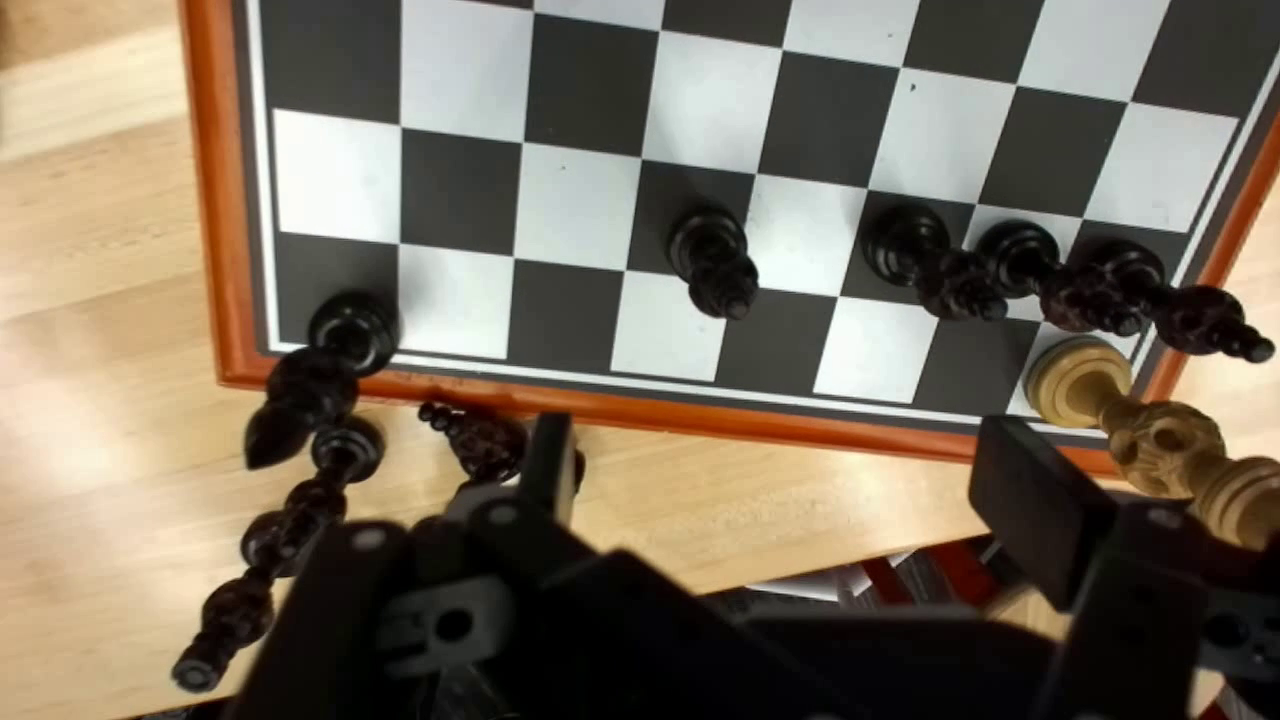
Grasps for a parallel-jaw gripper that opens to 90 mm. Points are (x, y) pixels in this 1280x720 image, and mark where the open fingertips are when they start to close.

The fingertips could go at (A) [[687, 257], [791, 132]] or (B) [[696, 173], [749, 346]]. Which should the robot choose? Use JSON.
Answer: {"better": "B", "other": "finger_hits_object"}

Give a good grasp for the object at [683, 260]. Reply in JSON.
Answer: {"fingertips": [[665, 319], [765, 205]]}

